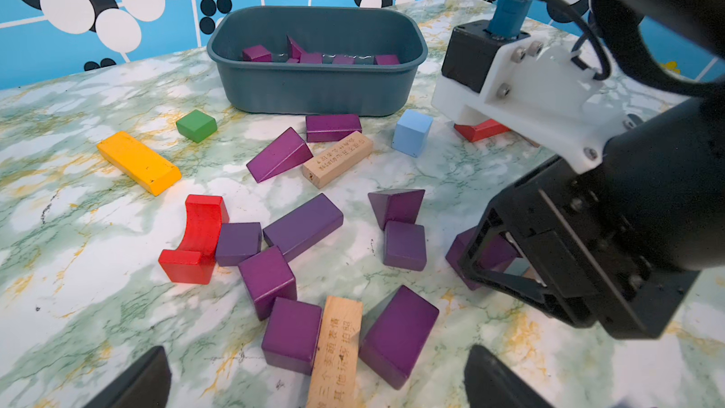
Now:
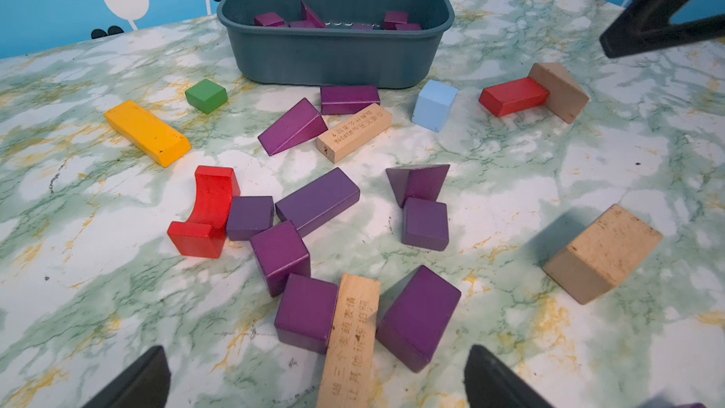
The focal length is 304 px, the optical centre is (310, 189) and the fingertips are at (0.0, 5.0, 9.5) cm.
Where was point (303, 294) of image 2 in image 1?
[289, 316]
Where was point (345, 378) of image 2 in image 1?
[330, 397]
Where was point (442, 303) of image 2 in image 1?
[421, 320]
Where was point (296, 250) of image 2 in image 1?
[283, 274]
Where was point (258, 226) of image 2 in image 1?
[246, 252]
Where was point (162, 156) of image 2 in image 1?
[154, 185]
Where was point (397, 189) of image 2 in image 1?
[378, 213]
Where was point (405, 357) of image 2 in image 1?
[387, 374]
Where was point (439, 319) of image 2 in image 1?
[418, 337]
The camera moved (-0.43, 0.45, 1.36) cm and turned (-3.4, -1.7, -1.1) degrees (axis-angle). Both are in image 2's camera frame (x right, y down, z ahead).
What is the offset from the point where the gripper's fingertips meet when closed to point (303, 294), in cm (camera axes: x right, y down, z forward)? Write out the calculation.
In image 1: (289, 316)
Lens distortion: small
Without the rotation = (289, 316) rotated by (3.4, 1.7, 1.1) degrees = (296, 295)
Parallax in x = 296 - 303 = -7 px, too small to triangulate
Depth ≈ 17.4 cm
Right of the camera ≈ -0.4 cm
Down from the camera ≈ 5.6 cm
From the fingertips = (right, down, depth) - fingertips = (-0.4, 5.6, 17.4) - (0.0, 5.0, 9.5) = (-0.4, 0.6, 7.9) cm
If I closed now, would that point be between the fingertips? no
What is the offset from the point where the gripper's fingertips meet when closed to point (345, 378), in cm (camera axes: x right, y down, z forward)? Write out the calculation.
In image 1: (330, 397)
Lens distortion: small
Without the rotation = (330, 397) rotated by (3.4, 1.7, 1.1) degrees = (334, 372)
Parallax in x = 334 - 345 = -11 px
Pixels from centre = 334 - 310 = 24 px
Depth = (focal length × move right - pixels from centre × move ahead) / parallax = (304 × (-0.43) - 24 × 1.36) / (-11) = (-130.72 - 32.64) / (-11) = -163.36 / (-11) = 14.9 cm
Right of the camera ≈ 1.7 cm
Down from the camera ≈ 8.7 cm
From the fingertips = (right, down, depth) - fingertips = (1.7, 8.7, 14.9) - (0.0, 5.0, 9.5) = (1.7, 3.7, 5.4) cm
If I closed now, would that point be between the fingertips? no
